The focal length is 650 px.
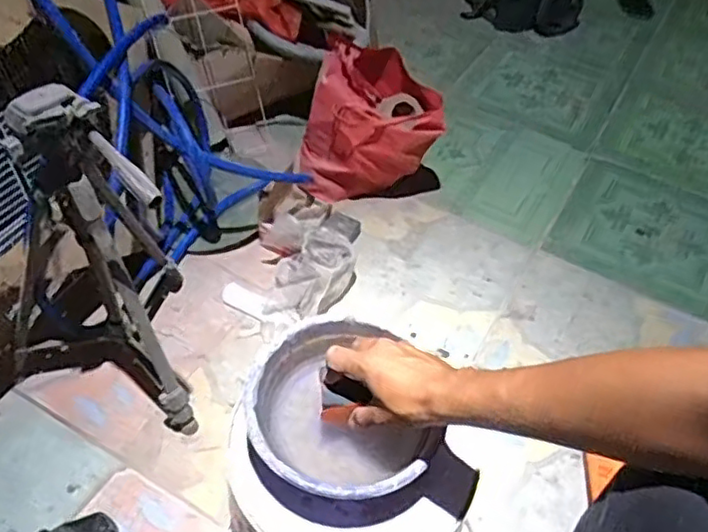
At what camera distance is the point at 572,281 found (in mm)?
1281

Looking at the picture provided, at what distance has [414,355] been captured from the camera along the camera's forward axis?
59.8 centimetres

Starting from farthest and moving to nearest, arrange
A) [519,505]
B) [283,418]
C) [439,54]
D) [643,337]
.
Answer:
[439,54] → [643,337] → [519,505] → [283,418]

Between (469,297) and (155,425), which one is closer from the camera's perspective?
(155,425)

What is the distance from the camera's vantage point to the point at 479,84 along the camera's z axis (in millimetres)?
1694

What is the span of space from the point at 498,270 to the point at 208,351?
583 millimetres

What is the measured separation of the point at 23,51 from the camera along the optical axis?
3.339ft

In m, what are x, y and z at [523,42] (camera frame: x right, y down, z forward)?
(0.495, -0.652, 1.894)

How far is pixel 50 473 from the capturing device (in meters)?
0.972

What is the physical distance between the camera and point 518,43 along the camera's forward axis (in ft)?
6.197

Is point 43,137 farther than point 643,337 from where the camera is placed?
No

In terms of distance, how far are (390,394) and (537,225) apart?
894mm

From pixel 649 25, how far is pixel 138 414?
1892 millimetres

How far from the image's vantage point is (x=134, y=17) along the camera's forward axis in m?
1.157

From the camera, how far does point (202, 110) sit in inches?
53.86

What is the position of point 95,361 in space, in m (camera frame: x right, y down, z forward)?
(-0.432, 0.160, 1.086)

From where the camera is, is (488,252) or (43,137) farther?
(488,252)

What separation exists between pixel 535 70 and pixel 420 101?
0.668 metres

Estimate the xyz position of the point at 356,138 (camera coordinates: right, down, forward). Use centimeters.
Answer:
(0.5, -25.0, 127.5)

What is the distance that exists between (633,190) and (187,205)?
0.996 meters

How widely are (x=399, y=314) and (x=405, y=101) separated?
0.429 m

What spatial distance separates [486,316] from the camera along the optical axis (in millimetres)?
1215

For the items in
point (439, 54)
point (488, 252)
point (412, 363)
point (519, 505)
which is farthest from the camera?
point (439, 54)
